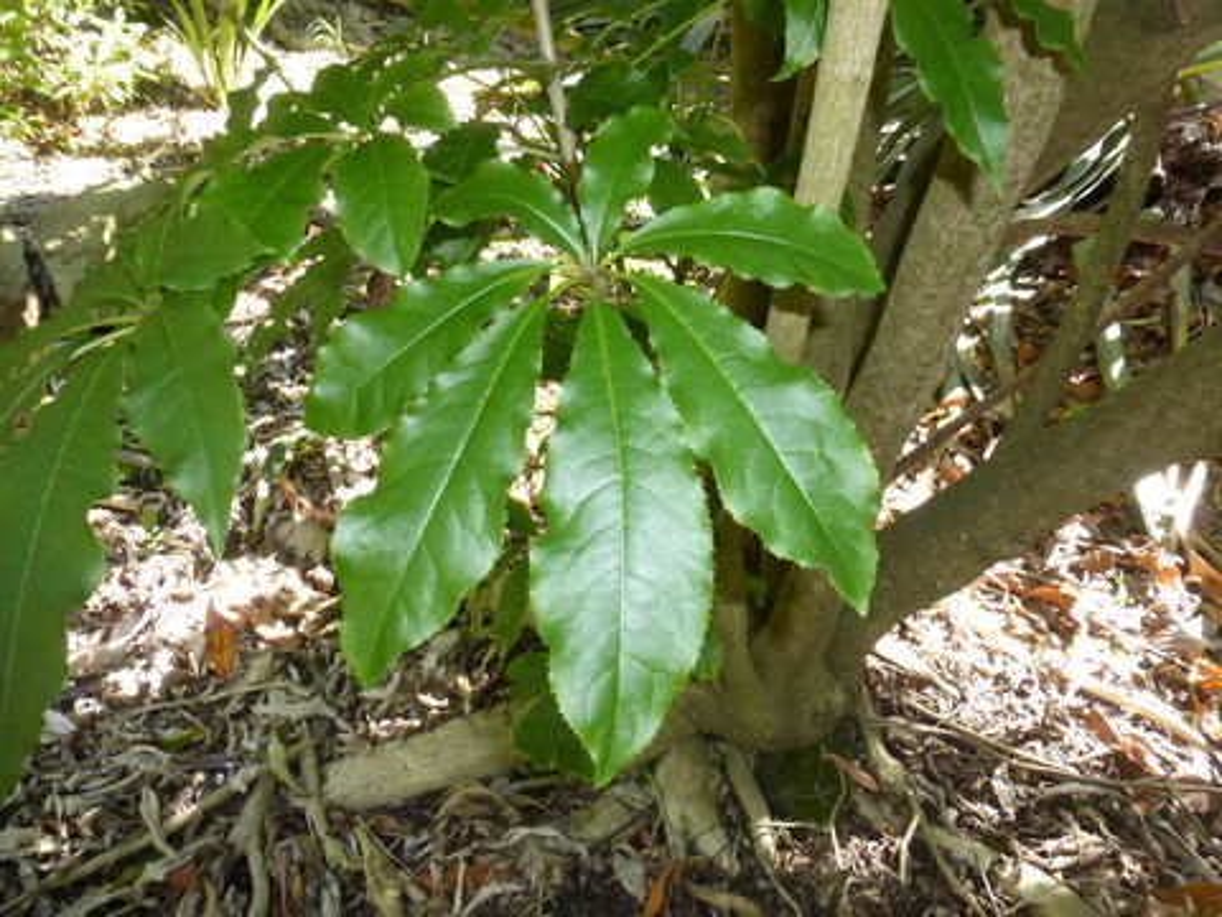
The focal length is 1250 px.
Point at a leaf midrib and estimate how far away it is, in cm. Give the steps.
Position in the image: (759, 429)
Edge pixels: (660, 281), (856, 584)
Apparent size = sqrt((856 - 660)^2 + (584 - 281)^2) = 361 px
Real size ≈ 18.8 cm
Depth = focal length * real size / apparent size = 1250 * 18.8 / 361 = 65.1 cm
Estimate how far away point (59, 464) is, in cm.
66.1
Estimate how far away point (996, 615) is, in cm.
142.6
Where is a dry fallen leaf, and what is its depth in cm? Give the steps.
Position in the image: (220, 643)
Edge pixels: (215, 604), (222, 676)
Apparent size = sqrt((222 - 215)^2 + (676 - 604)^2) = 72 px
Real size ≈ 7.7 cm
Depth = focal length * real size / apparent size = 1250 * 7.7 / 72 = 133.7 cm
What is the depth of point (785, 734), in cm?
119.0
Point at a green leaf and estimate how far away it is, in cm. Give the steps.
Position in the image: (617, 546)
Edge pixels: (607, 306), (622, 765)
Apparent size = sqrt((622 - 607)^2 + (765 - 306)^2) = 459 px
Real size ≈ 22.8 cm
Depth = focal length * real size / apparent size = 1250 * 22.8 / 459 = 62.1 cm
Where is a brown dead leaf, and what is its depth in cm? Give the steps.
Position in the image: (464, 877)
Edge pixels: (416, 882), (520, 880)
Apparent size = sqrt((520 - 416)^2 + (882 - 880)^2) = 104 px
Real size ≈ 9.5 cm
Depth = focal length * real size / apparent size = 1250 * 9.5 / 104 = 114.2 cm
